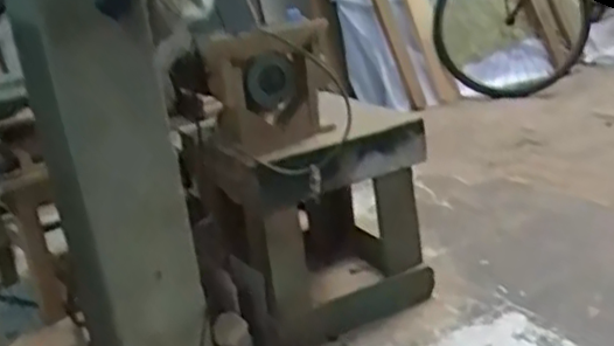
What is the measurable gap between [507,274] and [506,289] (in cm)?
9.9

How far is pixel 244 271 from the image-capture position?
5.927 feet

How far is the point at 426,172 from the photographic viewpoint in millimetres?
2692

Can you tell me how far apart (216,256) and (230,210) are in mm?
112

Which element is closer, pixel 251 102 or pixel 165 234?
pixel 165 234

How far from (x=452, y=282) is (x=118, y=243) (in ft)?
2.89

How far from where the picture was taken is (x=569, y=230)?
2.14m

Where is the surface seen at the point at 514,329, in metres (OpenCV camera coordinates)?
(0.457, 0.343, 1.664)

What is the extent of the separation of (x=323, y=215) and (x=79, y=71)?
0.94 metres

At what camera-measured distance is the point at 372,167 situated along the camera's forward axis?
5.595 ft

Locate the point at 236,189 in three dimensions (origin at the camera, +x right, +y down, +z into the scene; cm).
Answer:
(-15.2, 3.6, 163.5)

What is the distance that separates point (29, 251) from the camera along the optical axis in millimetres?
2168

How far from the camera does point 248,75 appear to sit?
62.55 inches

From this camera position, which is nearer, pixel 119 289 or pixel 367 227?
pixel 119 289

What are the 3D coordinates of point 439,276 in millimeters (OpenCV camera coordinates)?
(331, 258, 1891)

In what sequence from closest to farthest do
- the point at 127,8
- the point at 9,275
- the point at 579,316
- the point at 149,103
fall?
the point at 127,8 < the point at 149,103 < the point at 579,316 < the point at 9,275

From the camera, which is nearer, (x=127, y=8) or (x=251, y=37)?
(x=127, y=8)

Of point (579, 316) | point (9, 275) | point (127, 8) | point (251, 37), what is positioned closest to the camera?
point (127, 8)

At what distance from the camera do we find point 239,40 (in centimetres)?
154.0

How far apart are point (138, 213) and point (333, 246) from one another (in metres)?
0.80

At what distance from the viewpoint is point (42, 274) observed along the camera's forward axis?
2.22m

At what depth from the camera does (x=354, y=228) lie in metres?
2.09

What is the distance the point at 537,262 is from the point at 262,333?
78.1cm
